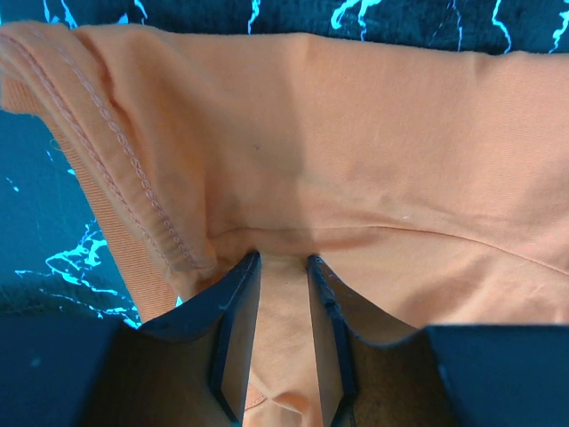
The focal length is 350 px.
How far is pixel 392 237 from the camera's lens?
14.7cm

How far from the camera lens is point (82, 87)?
0.10 metres

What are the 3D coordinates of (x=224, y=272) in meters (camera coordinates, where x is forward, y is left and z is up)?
(0.141, 0.025, -0.023)

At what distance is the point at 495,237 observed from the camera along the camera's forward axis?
0.508 feet

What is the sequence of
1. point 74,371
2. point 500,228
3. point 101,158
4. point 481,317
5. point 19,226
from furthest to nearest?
point 481,317
point 500,228
point 19,226
point 101,158
point 74,371

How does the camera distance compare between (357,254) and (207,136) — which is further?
(357,254)

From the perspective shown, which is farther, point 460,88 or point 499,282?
point 499,282

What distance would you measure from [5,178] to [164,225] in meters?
0.06

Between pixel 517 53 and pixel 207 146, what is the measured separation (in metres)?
0.12

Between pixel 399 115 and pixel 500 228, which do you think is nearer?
pixel 399 115

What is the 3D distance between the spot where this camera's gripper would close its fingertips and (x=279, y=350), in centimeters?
5.0

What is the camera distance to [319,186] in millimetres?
132

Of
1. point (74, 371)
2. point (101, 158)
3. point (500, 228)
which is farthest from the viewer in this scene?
point (500, 228)

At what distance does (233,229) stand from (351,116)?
0.06 metres

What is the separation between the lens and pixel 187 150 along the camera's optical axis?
0.391 feet

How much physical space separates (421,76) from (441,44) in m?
0.01

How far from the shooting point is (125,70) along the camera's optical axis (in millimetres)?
102

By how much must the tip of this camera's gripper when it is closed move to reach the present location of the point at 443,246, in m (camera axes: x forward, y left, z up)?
(0.004, -0.072, 0.006)

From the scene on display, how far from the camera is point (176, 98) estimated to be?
0.11 metres

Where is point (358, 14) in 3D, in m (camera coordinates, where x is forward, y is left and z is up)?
(0.112, -0.024, 0.066)

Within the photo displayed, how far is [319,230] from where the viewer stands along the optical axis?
0.469ft

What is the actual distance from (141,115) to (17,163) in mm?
52

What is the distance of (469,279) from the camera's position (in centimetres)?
16.5

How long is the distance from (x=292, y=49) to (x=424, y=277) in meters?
0.11

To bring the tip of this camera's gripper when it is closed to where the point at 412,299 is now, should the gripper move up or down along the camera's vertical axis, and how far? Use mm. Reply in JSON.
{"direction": "down", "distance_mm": 21}

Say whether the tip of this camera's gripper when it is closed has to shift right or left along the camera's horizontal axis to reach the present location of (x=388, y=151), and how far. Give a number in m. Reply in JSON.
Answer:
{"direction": "right", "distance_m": 0.040}

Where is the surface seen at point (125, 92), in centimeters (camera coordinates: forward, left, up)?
(10.4, 4.8, 3.8)
